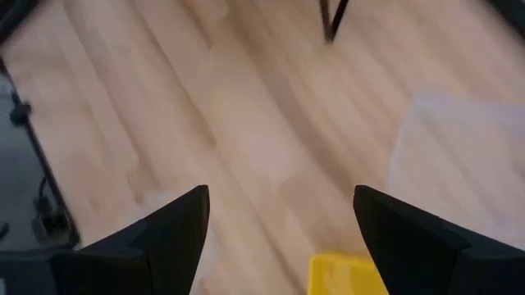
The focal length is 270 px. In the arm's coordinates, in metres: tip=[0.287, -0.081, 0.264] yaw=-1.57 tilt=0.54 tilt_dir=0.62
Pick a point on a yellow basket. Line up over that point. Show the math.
Yellow basket: pixel (343, 274)
Going straight down, the gripper lands at: (332, 177)
Gap right in the image ≈ 0.013 m
Gap up in the image ≈ -0.129 m
Image right, in the arm's axes = (cos(yaw), sin(yaw)) = (cos(-1.57), sin(-1.57)) = (0.001, -1.000)
Image up, in the arm's axes = (-sin(yaw), cos(yaw)) = (1.000, 0.001)
Move = gap right × image right + gap up × image up = 0.013 × (0.001, -1.000) + (-0.129) × (1.000, 0.001) = (-0.129, -0.013) m
New position = tip + move = (0.287, -0.081) + (-0.129, -0.013) = (0.158, -0.094) m
Length of the move = √((-0.129)² + (-0.013)²) = 0.130 m
Lined up before the move (within 0.02 m)? 0.130 ≥ 0.02, so no
